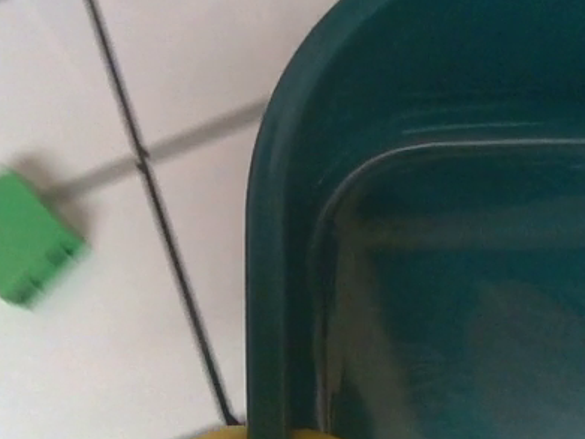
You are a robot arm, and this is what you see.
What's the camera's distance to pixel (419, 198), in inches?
Approximately 6.5 inches
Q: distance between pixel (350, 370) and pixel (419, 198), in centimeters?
Approximately 5.1 centimeters
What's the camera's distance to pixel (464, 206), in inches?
Approximately 6.5 inches
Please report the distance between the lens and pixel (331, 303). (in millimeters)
Approximately 159 millimeters
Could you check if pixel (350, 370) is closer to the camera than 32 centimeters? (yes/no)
Yes
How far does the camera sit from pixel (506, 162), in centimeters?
Approximately 16.7 centimeters
